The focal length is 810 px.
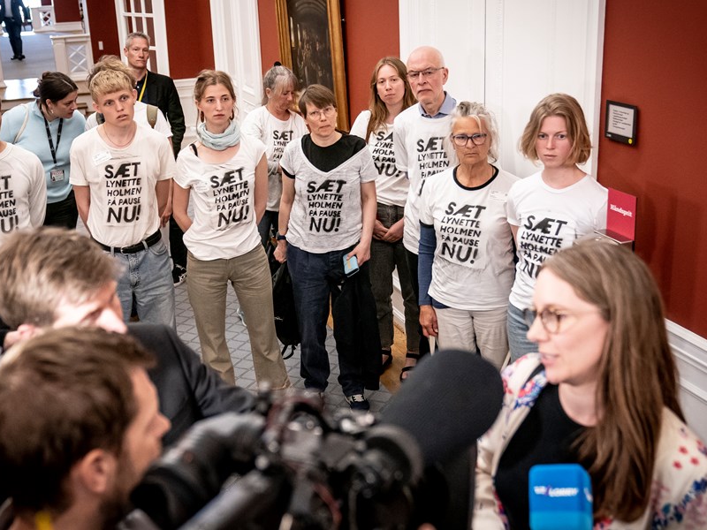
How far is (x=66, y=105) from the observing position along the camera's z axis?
15.9ft

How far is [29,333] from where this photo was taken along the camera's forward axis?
70.2 inches

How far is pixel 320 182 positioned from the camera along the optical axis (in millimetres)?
4052

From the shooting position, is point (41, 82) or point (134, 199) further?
point (41, 82)

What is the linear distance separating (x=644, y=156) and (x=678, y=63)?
37 cm

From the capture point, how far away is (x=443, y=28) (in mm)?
4482

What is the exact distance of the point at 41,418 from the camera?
1096mm

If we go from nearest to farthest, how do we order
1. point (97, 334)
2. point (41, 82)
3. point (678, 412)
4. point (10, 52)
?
point (97, 334) < point (678, 412) < point (41, 82) < point (10, 52)

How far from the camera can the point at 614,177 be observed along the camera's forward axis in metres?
3.29

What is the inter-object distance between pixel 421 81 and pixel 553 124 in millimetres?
1132

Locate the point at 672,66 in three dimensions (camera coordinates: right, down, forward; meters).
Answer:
(1.13, -0.70, 2.93)

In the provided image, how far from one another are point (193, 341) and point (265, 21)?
144 inches

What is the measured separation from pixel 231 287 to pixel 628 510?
16.5 ft

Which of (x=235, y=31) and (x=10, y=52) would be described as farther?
(x=10, y=52)

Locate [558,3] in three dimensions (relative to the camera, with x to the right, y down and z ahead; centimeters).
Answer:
(85, -109, 344)

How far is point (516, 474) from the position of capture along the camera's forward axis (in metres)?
1.77

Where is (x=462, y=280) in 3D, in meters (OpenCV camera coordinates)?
(0.47, 0.07, 3.56)

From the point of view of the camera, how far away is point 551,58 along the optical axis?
353cm

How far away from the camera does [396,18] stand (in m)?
4.98

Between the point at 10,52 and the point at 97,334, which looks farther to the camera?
the point at 10,52

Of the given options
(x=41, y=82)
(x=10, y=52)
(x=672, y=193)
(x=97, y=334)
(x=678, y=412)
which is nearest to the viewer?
(x=97, y=334)

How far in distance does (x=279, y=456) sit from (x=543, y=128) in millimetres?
2398

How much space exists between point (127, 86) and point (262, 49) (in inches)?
162
